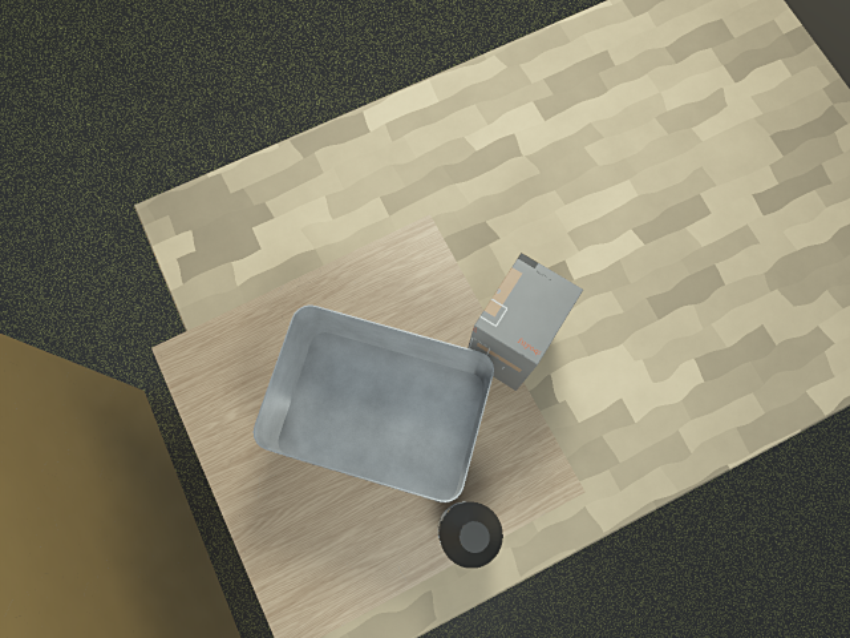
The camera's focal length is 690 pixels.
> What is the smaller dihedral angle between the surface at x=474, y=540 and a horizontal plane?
about 0°
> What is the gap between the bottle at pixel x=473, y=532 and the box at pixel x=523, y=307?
about 153 mm
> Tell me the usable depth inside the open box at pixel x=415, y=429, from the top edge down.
about 127 mm
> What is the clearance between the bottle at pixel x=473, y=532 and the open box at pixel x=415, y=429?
about 7 mm
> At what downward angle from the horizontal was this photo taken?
about 75°
